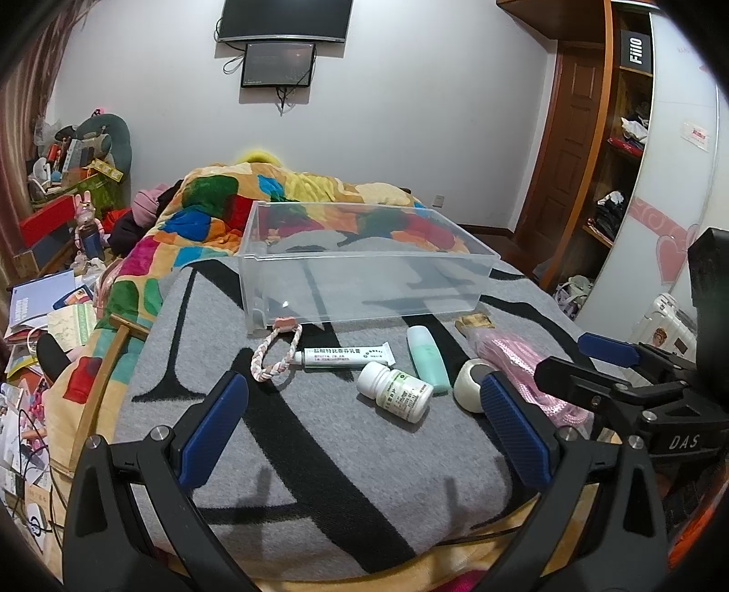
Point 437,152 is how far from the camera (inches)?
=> approximately 70.5in
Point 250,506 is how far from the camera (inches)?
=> approximately 4.4in
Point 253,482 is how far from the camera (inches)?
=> approximately 5.0in
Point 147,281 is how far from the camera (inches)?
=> approximately 16.4in
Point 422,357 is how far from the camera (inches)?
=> approximately 8.8in
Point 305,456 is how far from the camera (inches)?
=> approximately 5.9in
